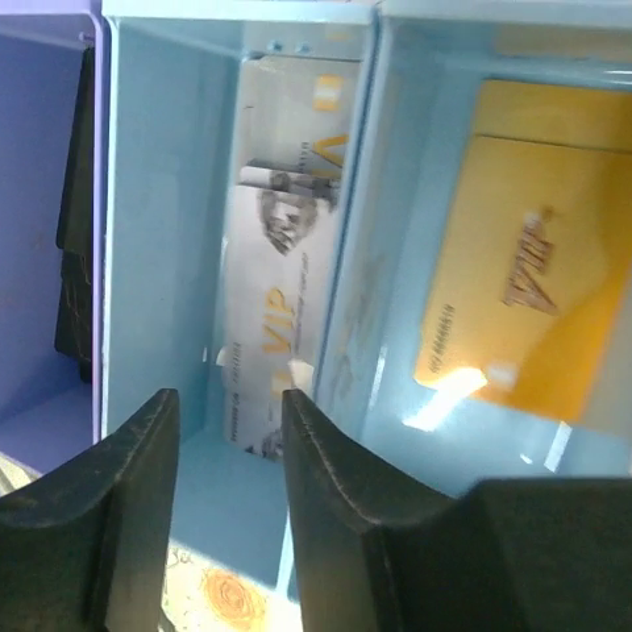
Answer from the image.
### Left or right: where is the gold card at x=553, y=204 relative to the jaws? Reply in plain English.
To bring the tool in line with the gold card at x=553, y=204, nudge it right.

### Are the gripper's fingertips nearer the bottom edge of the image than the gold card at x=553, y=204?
Yes.

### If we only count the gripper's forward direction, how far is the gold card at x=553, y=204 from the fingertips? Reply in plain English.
Measured along the approach axis, the fingertips are short of the gold card at x=553, y=204 by 2.2 in.

